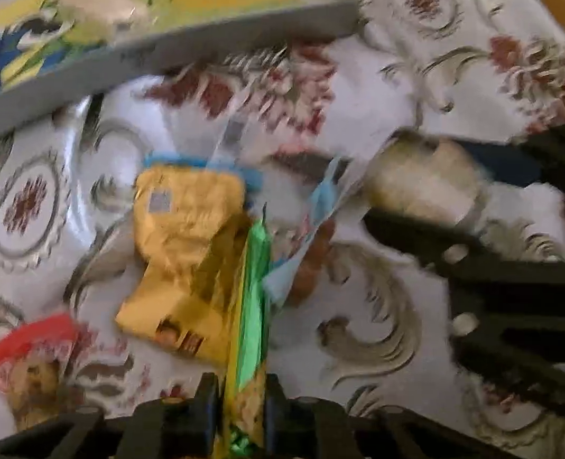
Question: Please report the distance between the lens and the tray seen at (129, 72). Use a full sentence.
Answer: The estimated depth of the tray seen at (129, 72) from the camera is 234 millimeters.

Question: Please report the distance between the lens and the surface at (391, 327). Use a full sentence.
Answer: The estimated depth of the surface at (391, 327) from the camera is 190 millimeters.

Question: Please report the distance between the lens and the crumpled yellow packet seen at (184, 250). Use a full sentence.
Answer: The estimated depth of the crumpled yellow packet seen at (184, 250) from the camera is 197 millimeters.

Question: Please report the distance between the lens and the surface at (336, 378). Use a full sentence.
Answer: The estimated depth of the surface at (336, 378) from the camera is 167 millimeters.

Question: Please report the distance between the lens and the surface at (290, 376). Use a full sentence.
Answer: The estimated depth of the surface at (290, 376) from the camera is 171 millimeters.

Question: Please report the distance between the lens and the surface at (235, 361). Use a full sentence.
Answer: The estimated depth of the surface at (235, 361) from the camera is 126 millimeters.

